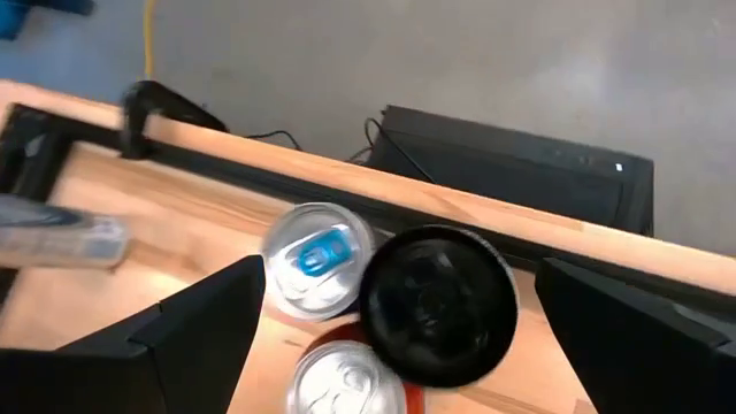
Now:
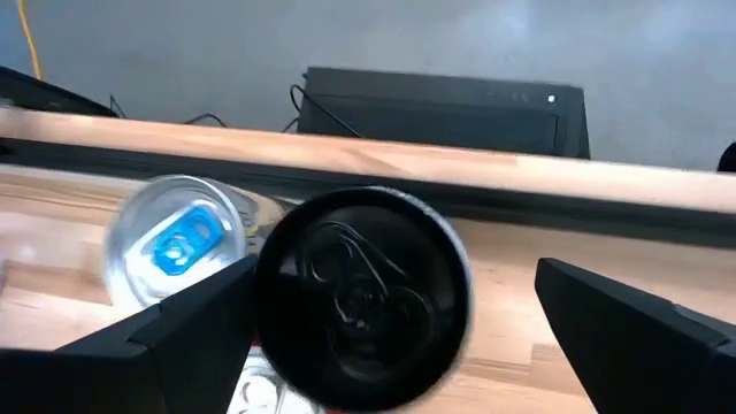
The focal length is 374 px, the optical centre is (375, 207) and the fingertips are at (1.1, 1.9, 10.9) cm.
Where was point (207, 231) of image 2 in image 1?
[341, 248]
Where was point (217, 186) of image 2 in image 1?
[349, 215]
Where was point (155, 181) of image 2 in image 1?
[301, 204]
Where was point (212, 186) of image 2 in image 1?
[347, 215]
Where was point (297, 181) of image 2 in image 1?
[380, 211]
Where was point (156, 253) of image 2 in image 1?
[298, 258]
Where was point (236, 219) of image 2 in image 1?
[364, 242]
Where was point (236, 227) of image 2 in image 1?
[363, 247]
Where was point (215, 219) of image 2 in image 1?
[348, 239]
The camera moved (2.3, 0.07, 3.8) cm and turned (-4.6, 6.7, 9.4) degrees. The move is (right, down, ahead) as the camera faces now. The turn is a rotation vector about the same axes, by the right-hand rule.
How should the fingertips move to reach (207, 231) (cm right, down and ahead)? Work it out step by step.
In image 1: (341, 248)
Lens distortion: small
With the camera's turn undone = (341, 248) rotated by (4.6, -6.7, -9.4) degrees = (302, 227)
Shift in x = 302 − 207 = 95 px
Pixels from centre = 302 − 375 = -73 px
Depth = (focal length × move right − pixels from centre × move ahead) ÷ shift = (374 × 2.3 − (-73) × 3.8) ÷ 95 = (860.2 − (-277.4)) ÷ 95 = 1137.6 ÷ 95 = 12.0 cm
Right of the camera = (x − centre x) × depth ÷ focal length = (207 − 375) × 12.0 ÷ 374 = -5.4 cm
Down from the camera = (y − centre y) × depth ÷ focal length = (231 − 207) × 12.0 ÷ 374 = 0.8 cm
Offset = (right, down, depth) − fingertips = (-5.4, 0.8, 12.0) − (1.1, 1.9, 10.9) = (-6.5, -1.1, 1.1) cm
Between the fingers? no
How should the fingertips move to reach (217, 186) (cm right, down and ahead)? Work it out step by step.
In image 1: (349, 215)
Lens distortion: small
With the camera's turn undone = (349, 215) rotated by (4.6, -6.7, -9.4) degrees = (304, 193)
Shift in x = 304 − 217 = 87 px
Pixels from centre = 304 − 375 = -71 px
Depth = (focal length × move right − pixels from centre × move ahead) ÷ shift = (374 × 2.3 − (-71) × 3.8) ÷ 87 = (860.2 − (-269.8)) ÷ 87 = 1130 ÷ 87 = 13.0 cm
Right of the camera = (x − centre x) × depth ÷ focal length = (217 − 375) × 13.0 ÷ 374 = -5.5 cm
Down from the camera = (y − centre y) × depth ÷ focal length = (186 − 207) × 13.0 ÷ 374 = -0.7 cm
Offset = (right, down, depth) − fingertips = (-5.5, -0.7, 13.0) − (1.1, 1.9, 10.9) = (-6.6, -2.6, 2.1) cm
Between the fingers? no
